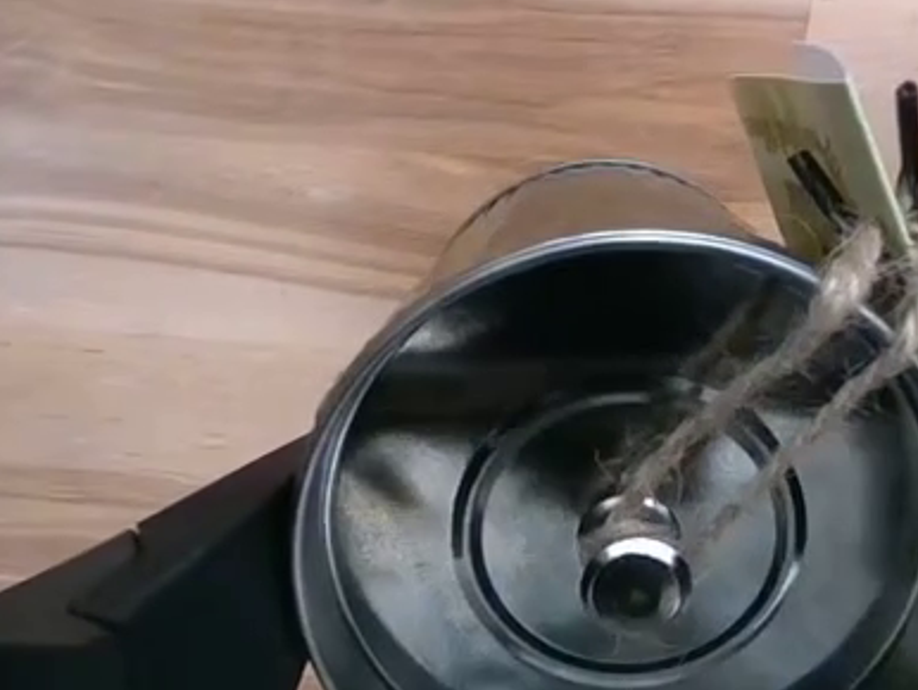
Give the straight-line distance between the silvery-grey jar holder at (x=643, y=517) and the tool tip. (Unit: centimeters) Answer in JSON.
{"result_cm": 2.7}

